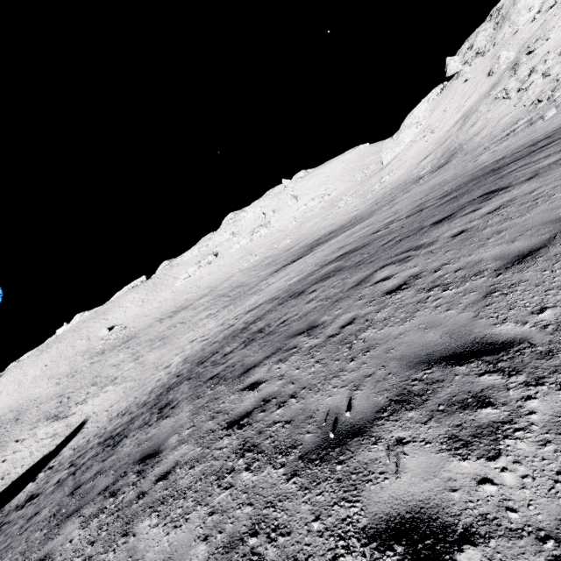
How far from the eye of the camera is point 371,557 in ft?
6.19

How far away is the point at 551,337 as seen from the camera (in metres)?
2.75

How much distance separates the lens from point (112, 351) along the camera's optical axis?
49812mm

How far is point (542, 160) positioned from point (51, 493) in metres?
20.7

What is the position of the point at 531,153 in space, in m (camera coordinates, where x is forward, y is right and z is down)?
(12.57, 11.25, -5.68)

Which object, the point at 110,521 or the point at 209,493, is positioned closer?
the point at 209,493

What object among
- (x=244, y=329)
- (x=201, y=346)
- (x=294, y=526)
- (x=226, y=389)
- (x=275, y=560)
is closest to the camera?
(x=275, y=560)

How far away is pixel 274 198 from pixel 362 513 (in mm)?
81573

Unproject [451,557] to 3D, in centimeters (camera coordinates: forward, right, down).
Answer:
(168, 103, 166)

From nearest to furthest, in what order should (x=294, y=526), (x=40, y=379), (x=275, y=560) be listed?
1. (x=275, y=560)
2. (x=294, y=526)
3. (x=40, y=379)

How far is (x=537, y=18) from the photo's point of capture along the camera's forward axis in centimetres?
3559

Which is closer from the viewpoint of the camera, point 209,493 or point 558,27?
point 209,493

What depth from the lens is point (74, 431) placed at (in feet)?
86.3

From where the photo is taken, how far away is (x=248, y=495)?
2.97 meters

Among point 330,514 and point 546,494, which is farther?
point 330,514

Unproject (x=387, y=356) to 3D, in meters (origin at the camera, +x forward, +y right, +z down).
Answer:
(3.96, 1.51, 1.07)

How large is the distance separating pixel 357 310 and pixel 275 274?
22.6 meters

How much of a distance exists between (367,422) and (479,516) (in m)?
1.25

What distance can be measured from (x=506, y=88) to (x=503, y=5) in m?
25.8

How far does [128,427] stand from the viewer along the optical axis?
10.6m

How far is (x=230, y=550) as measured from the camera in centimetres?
248

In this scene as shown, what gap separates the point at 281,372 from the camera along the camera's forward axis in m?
5.48

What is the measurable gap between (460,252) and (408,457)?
507 centimetres
